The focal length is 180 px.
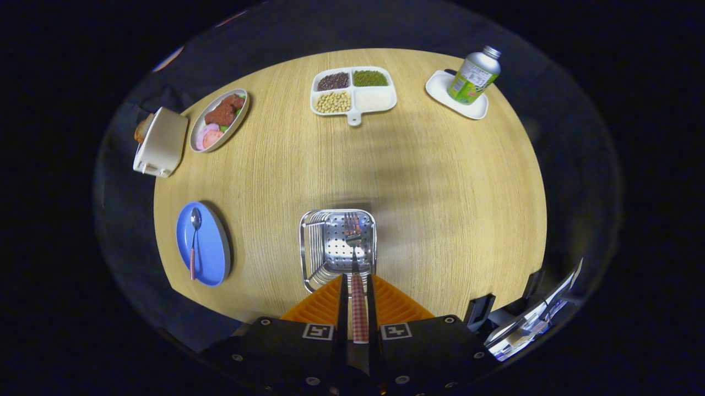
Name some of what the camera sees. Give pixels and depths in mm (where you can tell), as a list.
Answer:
- round wooden table (440,192): 256 mm
- spoon (194,242)
- green bottle (475,75)
- white box-like container (161,142)
- blue plate (212,258): 276 mm
- white tray (440,84): 262 mm

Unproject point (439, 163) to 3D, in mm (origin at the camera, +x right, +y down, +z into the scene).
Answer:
(132, -76, 260)

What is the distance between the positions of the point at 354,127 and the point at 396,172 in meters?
0.114

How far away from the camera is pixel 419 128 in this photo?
268mm

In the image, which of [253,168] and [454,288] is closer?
[454,288]

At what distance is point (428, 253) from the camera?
0.249 metres

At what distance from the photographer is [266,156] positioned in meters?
0.287

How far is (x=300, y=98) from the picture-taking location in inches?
11.59

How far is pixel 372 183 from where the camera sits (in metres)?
0.266

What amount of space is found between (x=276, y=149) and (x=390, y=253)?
10.89 inches

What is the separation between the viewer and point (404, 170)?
263 mm

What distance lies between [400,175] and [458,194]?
0.331ft

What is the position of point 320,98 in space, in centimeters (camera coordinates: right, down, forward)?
(-6.6, -22.6, 27.1)

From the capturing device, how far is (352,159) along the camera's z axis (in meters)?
0.272

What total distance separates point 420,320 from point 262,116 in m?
0.427

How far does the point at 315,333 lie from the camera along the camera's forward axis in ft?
0.195

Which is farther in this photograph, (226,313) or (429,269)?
(226,313)

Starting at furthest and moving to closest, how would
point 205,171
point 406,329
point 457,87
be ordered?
point 205,171 → point 457,87 → point 406,329
